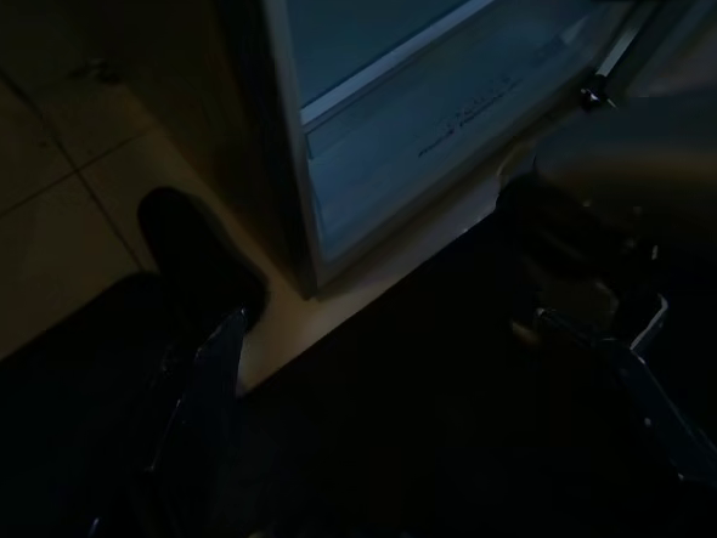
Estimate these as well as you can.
**Question:** Pick the nearer of the surface at column 371, row 81 and the surface at column 348, row 213. Tell me briefly.
**Answer:** Pretty sure it's the surface at column 371, row 81.

**Question:** Of the surface at column 174, row 192 and the surface at column 384, row 51, which is a longer way from the camera? Tell me briefly.
**Answer:** The surface at column 174, row 192 is further.

**Question:** Could you work out the distance between the surface at column 384, row 51 and the surface at column 348, row 213? Tell me briefly.
**Answer:** Around 20.5 centimeters, point to point.

**Question:** So how far away from us is the surface at column 377, row 300 in this picture? Tell me briefly.
**Answer:** Estimated at 67.3 centimeters.

**Question:** Find the depth of the surface at column 207, row 213. Tell me briefly.
**Answer:** It's about 66.9 centimeters away.

**Question:** Depth estimate for the surface at column 469, row 193, please. Tell me briefly.
**Answer:** 73.3 centimeters or so.

